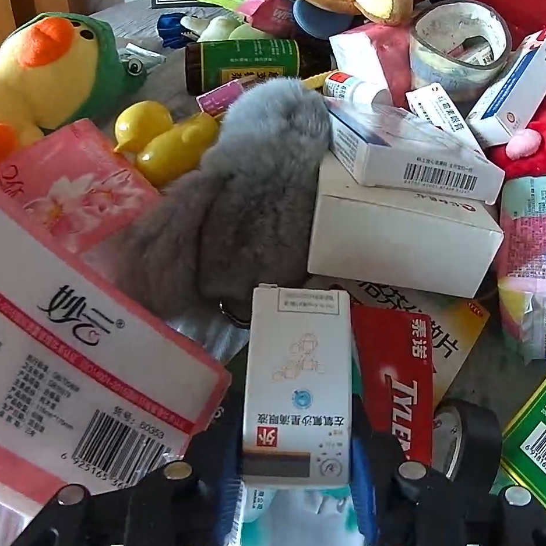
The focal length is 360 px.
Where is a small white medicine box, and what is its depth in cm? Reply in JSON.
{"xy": [296, 385], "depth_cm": 9.8}
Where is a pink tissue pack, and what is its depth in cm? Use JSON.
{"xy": [25, 362], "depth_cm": 8.3}
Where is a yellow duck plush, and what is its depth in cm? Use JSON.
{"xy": [42, 77], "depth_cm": 16.0}
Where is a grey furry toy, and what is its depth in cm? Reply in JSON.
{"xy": [233, 197], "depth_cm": 13.9}
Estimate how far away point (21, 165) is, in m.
0.148
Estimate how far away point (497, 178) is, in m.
0.129
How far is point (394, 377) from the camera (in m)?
0.129
